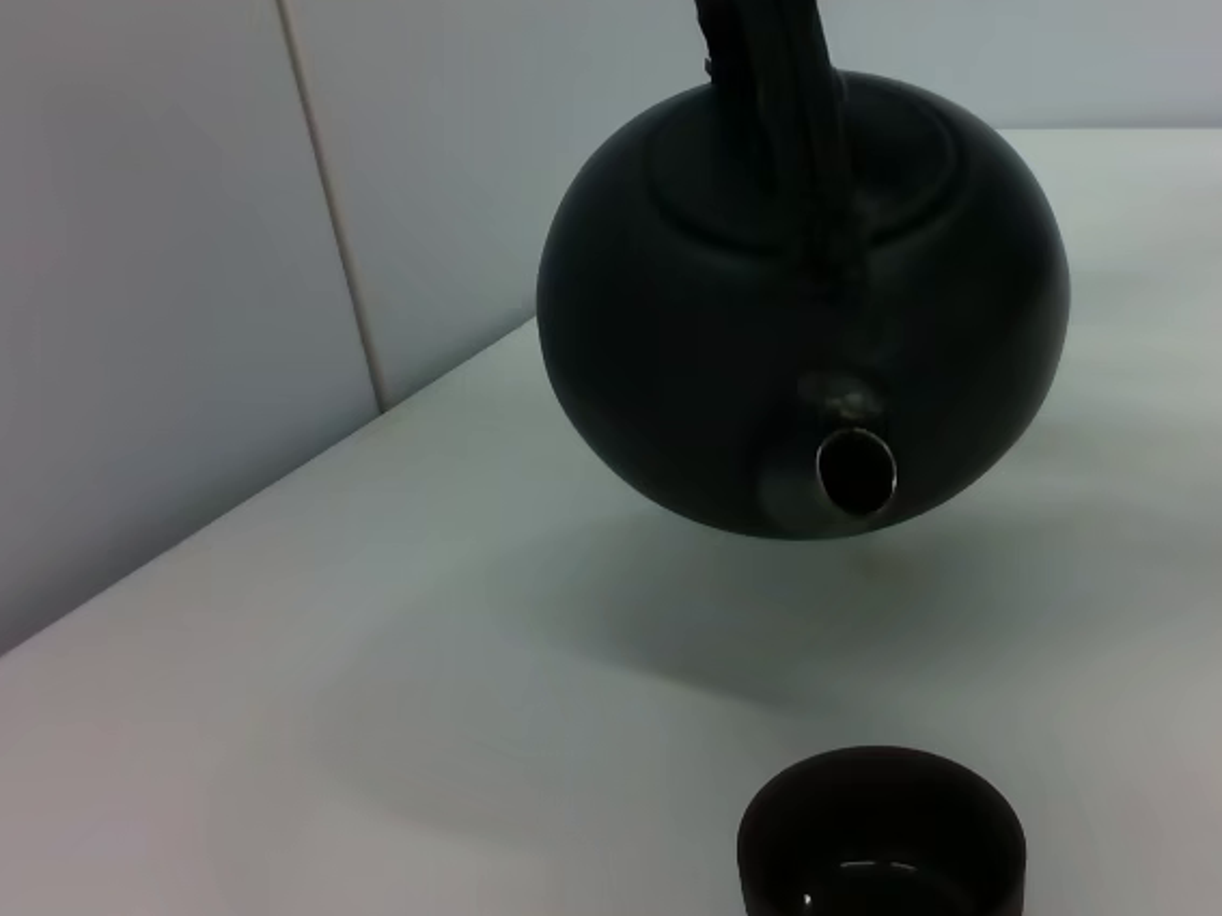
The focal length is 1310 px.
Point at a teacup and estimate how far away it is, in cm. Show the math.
Pixel: (886, 843)
Edge pixels: (738, 837), (1024, 837)
Size in the image = 1024 - 738 = 286 px
Real size ≈ 5.2 cm
Depth = focal length * real size / size in the image = 1310 * 5.2 / 286 = 23.8 cm
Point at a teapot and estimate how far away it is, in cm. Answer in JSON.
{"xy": [811, 307], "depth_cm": 25.5}
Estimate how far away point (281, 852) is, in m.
0.30
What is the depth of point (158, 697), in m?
0.36
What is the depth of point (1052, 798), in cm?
28.0
